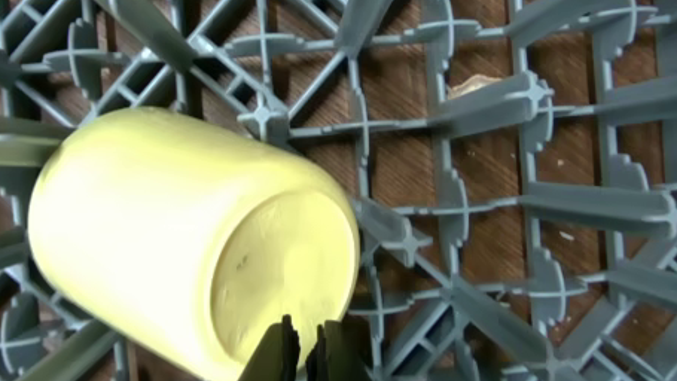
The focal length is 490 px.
Query: Range to the point at x=615, y=292?
Result: 22.0 cm
Query: quick check: the point at x=642, y=24 or the point at x=165, y=130 closer to cam?
Result: The point at x=165, y=130
Query: does the camera sit more than 10 cm from the point at x=15, y=121
Result: Yes
Query: Find the depth of the point at x=244, y=64.
Result: 20.8 cm
Query: Find the real distance, not the image one, between the point at x=165, y=130 and the point at x=15, y=121.
Result: 4.6 cm
Query: Depth estimate for the point at x=597, y=60, please.
Result: 21.6 cm
Query: So how far away from us is the point at x=304, y=174 in this picture?
Result: 11.6 cm
